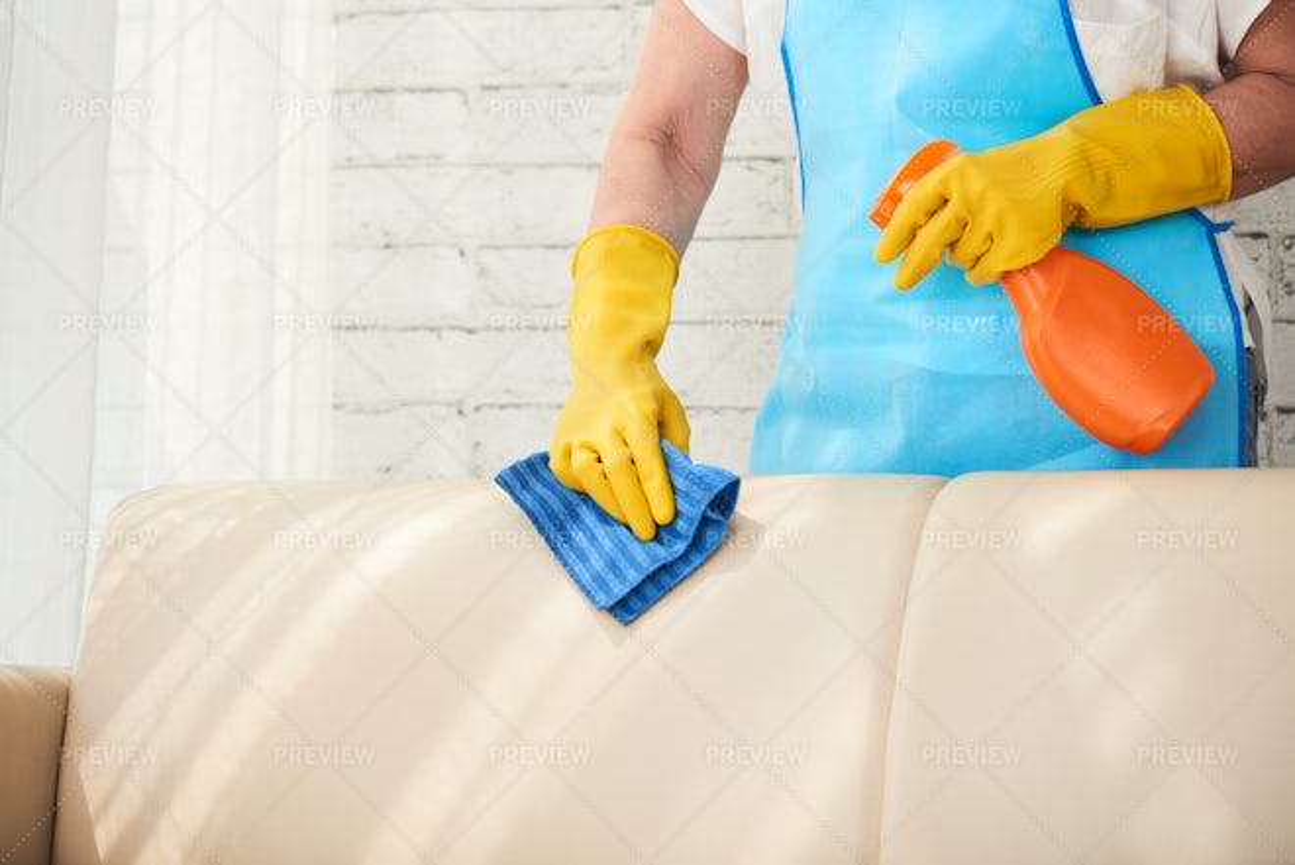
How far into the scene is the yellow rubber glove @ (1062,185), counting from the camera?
5.5 ft, roughly.

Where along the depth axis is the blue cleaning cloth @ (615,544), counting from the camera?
Approximately 5.4 ft.

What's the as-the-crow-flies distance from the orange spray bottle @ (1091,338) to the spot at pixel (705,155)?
Straight line: 1.6 ft.

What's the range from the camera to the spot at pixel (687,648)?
5.3 ft, roughly.

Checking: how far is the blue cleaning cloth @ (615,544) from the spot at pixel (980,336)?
My estimate is 1.0 ft.

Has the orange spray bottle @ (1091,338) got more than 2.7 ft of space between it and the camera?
yes

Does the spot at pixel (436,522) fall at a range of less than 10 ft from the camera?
yes

